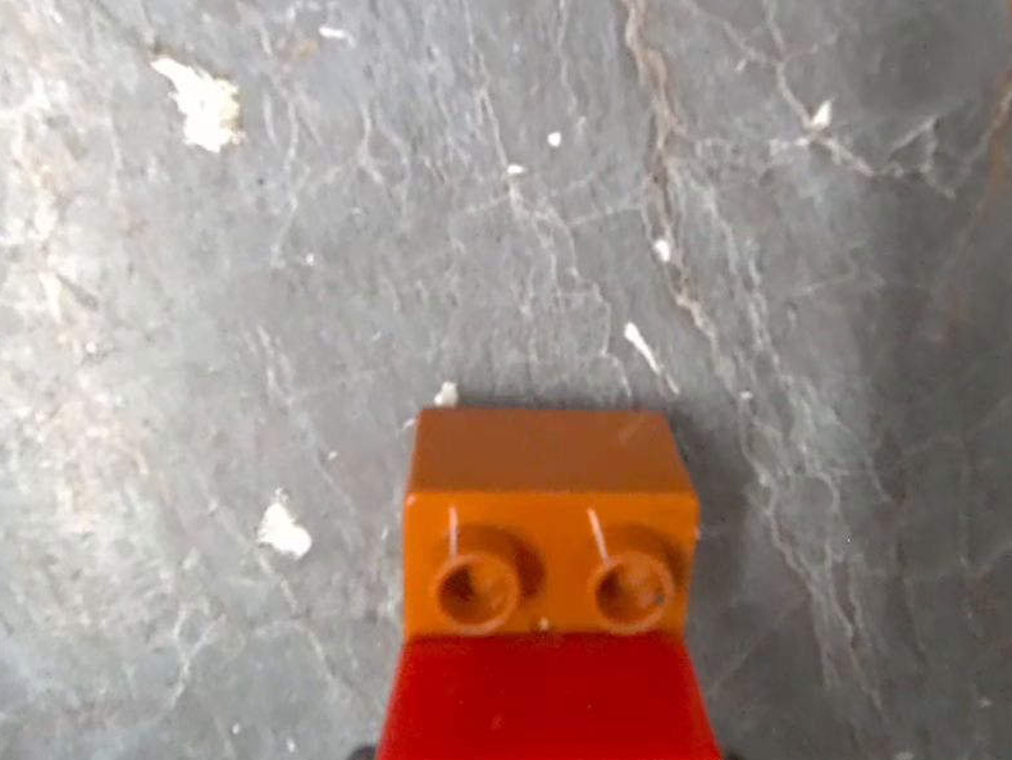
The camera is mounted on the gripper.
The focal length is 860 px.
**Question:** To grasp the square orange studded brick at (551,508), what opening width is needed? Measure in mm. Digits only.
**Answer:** 31

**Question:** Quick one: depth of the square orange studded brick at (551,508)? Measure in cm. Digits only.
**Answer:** 9.0

